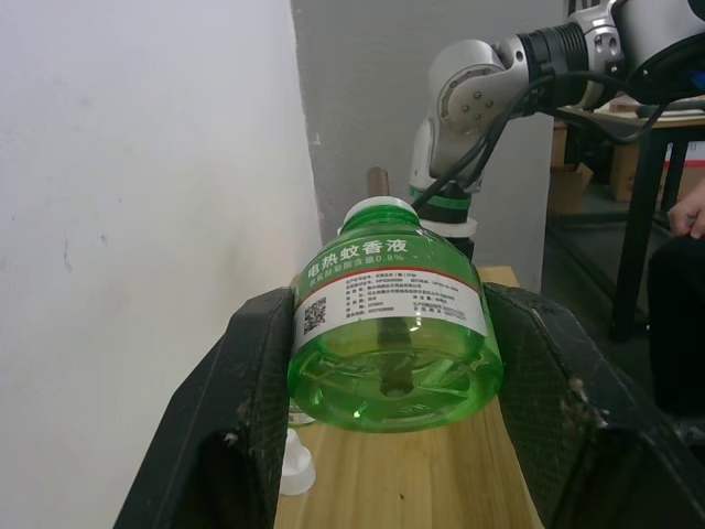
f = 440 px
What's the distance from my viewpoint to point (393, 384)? 0.080 m or so.
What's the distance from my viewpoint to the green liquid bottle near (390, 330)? 0.072 m or so.
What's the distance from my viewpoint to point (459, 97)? 0.286 m or so.
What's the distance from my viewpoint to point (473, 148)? 0.309 m or so.
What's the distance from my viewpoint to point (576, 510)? 0.063 m or so.
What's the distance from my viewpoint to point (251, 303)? 0.085 m or so.
